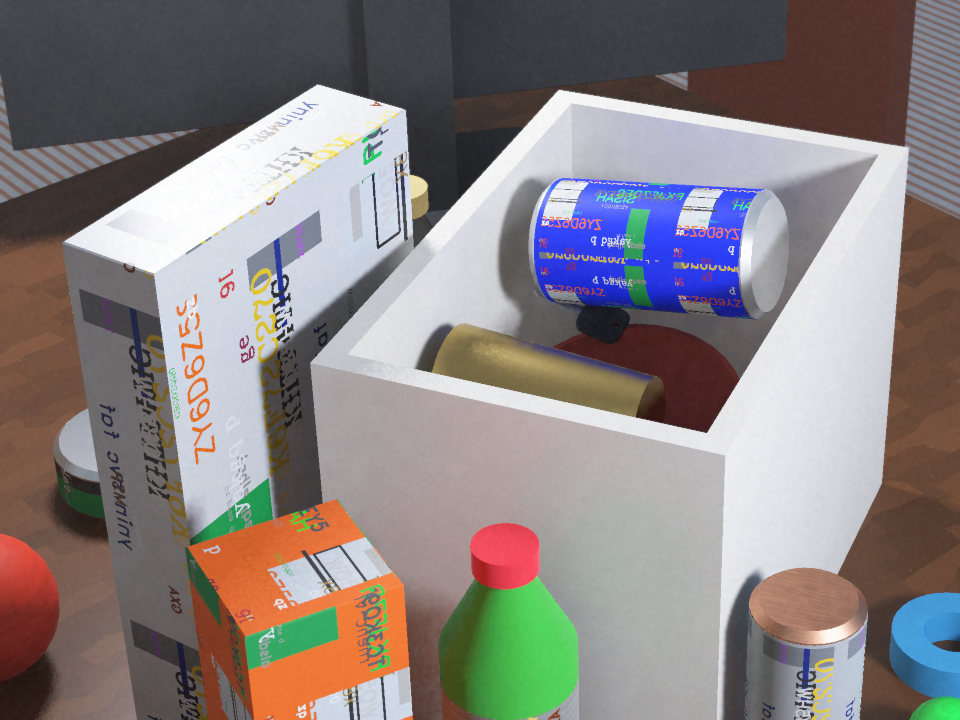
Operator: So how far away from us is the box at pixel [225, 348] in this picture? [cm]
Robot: About 101.8 centimeters.
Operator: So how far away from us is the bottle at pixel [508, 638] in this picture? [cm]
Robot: About 96.2 centimeters.
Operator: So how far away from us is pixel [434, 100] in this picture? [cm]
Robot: About 151.6 centimeters.
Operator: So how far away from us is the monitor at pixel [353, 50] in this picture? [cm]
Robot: About 151.3 centimeters.
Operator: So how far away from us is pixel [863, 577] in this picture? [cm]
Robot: About 122.0 centimeters.
